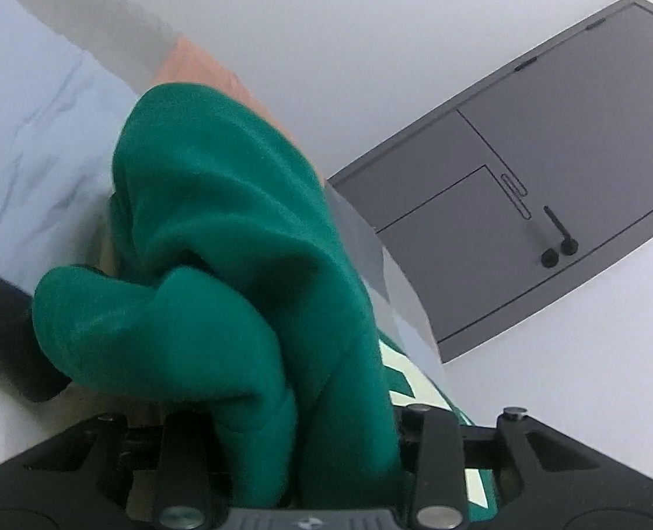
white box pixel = White box not visible.
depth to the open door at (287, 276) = Not found.
